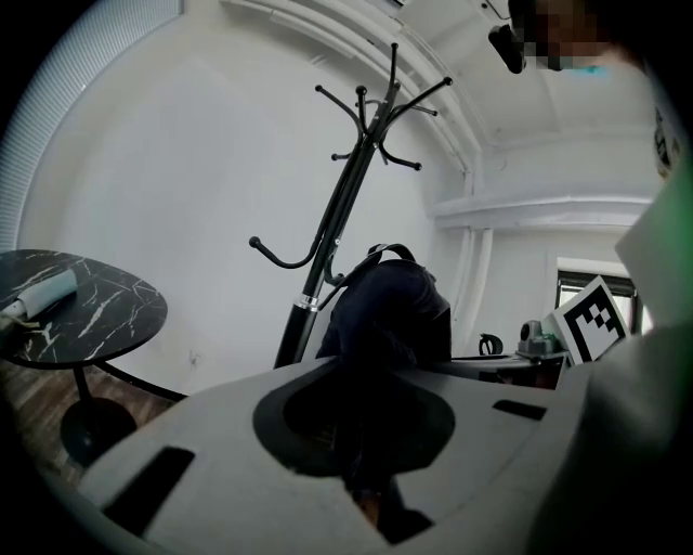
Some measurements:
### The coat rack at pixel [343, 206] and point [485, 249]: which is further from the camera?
Point [485, 249]

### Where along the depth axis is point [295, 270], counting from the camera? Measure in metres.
0.893 m

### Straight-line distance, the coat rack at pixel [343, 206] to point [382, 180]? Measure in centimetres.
108.8 cm

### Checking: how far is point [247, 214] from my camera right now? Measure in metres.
0.734 m

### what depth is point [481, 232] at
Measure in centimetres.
129.8 cm

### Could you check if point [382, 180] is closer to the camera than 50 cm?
No

